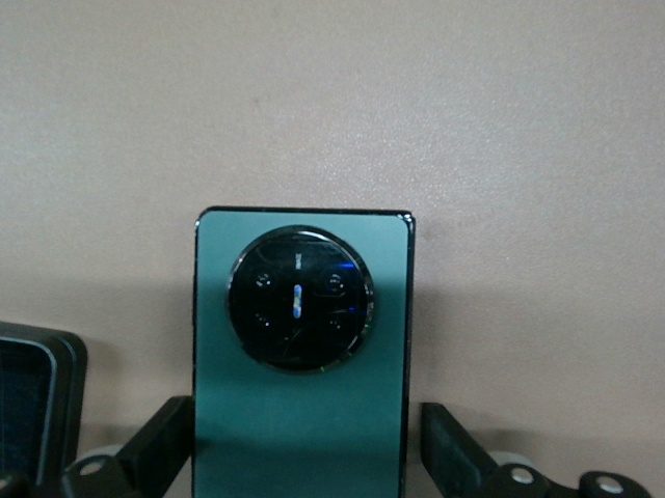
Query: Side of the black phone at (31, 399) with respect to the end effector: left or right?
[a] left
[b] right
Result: [a]
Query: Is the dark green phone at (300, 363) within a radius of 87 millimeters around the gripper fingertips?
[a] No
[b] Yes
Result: [b]
